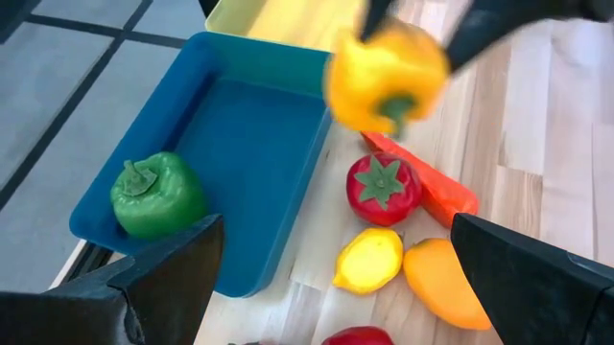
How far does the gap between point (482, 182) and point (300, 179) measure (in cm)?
19.0

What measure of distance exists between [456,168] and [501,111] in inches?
3.68

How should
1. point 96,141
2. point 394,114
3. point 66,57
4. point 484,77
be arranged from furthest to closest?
point 66,57 > point 96,141 > point 484,77 > point 394,114

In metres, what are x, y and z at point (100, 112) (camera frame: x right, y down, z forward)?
(-1.057, -0.319, 1.550)

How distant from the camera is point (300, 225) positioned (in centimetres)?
31.9

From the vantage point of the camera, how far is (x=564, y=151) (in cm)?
32.2

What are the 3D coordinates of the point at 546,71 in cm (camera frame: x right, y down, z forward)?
(28.2, -12.5, 36.6)

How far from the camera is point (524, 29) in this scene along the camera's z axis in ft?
1.305

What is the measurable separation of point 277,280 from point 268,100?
0.218 metres

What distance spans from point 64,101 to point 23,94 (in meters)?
0.277

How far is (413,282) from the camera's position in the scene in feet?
0.827

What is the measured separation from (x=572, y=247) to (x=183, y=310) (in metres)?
0.342

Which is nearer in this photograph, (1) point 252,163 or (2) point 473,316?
(2) point 473,316

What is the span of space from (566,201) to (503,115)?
0.110m

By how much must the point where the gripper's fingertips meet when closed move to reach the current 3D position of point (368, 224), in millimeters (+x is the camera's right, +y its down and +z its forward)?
(49, 30, 202)

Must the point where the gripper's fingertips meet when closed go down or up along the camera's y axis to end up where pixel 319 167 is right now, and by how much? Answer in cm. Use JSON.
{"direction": "up", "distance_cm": 2.9}

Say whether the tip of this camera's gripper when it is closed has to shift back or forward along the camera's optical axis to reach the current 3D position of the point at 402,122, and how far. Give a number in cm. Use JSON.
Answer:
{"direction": "forward", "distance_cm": 9.1}

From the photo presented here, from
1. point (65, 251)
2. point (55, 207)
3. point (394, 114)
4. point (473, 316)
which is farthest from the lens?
point (55, 207)

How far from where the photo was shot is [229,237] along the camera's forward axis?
12.64 inches

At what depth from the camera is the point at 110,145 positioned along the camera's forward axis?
4.759ft

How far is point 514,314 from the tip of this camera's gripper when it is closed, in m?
0.055

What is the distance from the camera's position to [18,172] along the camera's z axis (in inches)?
57.03

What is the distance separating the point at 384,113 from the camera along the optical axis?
20.0 centimetres

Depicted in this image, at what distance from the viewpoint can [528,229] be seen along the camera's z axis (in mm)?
293

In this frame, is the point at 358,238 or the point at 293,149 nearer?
the point at 358,238

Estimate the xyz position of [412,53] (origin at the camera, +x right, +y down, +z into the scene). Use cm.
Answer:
(5.8, -7.0, 17.6)

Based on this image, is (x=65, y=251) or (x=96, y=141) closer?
(x=65, y=251)
